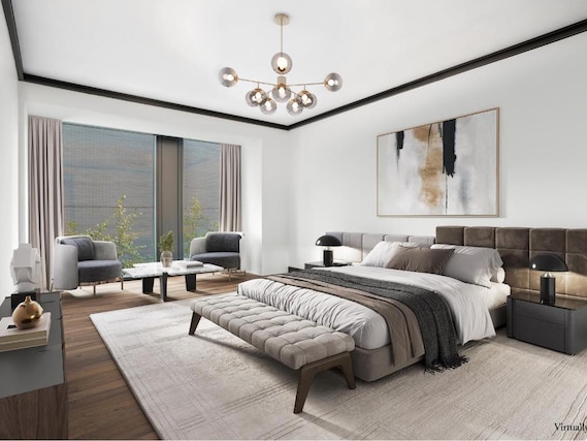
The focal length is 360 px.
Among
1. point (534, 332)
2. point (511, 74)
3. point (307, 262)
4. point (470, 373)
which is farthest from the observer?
point (307, 262)

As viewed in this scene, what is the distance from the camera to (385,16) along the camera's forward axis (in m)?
3.18

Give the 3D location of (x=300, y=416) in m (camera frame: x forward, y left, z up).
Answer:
(2.12, -0.04, -1.14)

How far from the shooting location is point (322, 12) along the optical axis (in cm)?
315

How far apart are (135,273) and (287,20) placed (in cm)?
362

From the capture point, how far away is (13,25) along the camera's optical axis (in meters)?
3.38

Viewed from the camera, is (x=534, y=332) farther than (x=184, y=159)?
No

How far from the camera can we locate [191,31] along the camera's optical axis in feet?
11.5

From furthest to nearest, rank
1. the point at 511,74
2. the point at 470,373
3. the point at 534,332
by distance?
1. the point at 511,74
2. the point at 534,332
3. the point at 470,373

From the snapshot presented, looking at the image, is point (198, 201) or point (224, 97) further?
point (198, 201)

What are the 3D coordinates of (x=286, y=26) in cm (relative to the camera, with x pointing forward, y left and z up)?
(338, 6, 180)

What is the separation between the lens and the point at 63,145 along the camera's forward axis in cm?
610

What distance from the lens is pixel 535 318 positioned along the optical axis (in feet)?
10.2

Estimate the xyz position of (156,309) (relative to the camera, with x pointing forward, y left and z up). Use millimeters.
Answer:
(4542, 1681, -1090)

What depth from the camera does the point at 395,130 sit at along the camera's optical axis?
5.03 meters

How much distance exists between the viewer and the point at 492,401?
222cm

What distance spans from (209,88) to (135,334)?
330 centimetres

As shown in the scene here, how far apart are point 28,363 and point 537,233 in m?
4.05

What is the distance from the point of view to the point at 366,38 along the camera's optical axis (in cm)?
360

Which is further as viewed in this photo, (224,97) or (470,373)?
(224,97)

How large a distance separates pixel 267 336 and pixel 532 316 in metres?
2.39

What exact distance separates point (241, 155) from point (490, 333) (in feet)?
18.9

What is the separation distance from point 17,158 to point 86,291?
2.09m
